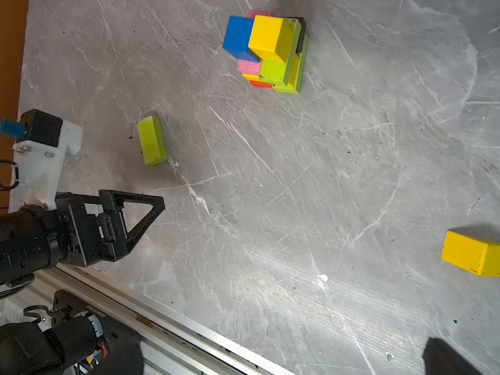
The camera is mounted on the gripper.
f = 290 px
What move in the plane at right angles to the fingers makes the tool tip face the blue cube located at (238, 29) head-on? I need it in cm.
3.9 cm left, 9.3 cm up
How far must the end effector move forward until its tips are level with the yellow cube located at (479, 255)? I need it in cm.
13.8 cm
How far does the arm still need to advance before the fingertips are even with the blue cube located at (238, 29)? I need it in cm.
25.6 cm
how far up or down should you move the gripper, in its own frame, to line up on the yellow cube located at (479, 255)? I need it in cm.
7.5 cm down
